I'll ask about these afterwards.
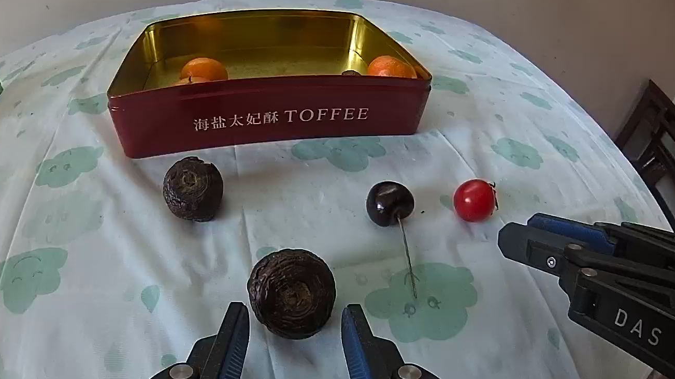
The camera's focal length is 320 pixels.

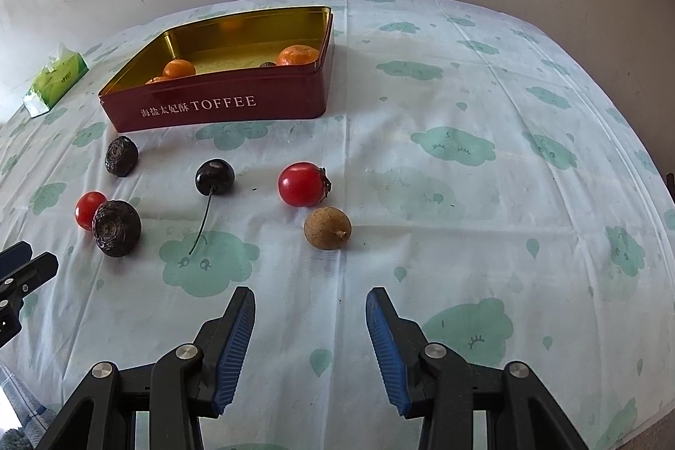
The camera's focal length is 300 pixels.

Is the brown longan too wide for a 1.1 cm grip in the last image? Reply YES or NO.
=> YES
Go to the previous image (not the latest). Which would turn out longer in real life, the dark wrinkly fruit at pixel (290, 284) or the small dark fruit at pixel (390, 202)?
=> the dark wrinkly fruit
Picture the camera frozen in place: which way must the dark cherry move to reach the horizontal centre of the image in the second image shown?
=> right
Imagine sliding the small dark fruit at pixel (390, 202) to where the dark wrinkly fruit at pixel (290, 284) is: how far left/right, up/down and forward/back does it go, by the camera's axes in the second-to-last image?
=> 5.5 cm left; 3.7 cm down; 4.0 cm back
